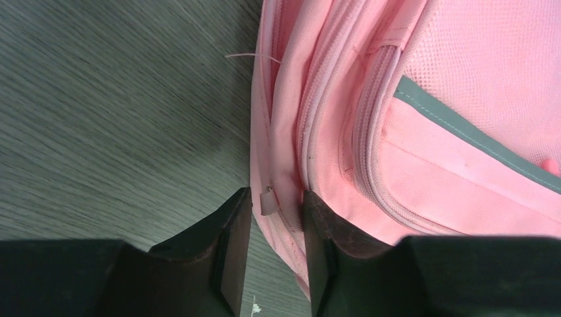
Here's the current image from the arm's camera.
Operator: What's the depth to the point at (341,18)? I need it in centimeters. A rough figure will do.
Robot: ~12 cm
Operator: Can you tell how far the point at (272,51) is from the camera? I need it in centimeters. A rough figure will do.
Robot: ~14 cm
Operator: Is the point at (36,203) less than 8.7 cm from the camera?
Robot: No
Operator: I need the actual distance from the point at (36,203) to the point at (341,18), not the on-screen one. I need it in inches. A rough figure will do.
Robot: ~6 in
